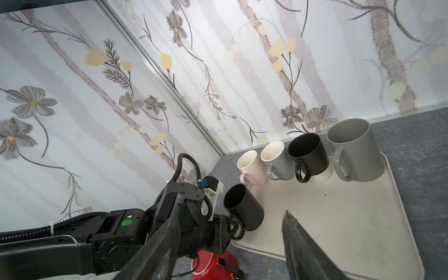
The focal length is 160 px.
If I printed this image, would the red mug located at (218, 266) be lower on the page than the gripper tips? Yes.
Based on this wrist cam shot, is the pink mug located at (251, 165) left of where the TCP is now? No.
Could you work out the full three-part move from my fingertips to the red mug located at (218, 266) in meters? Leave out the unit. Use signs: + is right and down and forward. -0.02, 0.32, 0.13
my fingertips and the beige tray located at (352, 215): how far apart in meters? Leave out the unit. 0.36
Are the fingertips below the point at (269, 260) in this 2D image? No.
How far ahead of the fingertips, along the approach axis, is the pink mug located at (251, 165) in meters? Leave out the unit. 0.36
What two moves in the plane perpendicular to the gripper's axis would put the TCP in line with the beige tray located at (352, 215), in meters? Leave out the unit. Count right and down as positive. 0.25, 0.19
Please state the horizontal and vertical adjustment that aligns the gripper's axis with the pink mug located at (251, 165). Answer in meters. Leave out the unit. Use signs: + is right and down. 0.07, 0.22
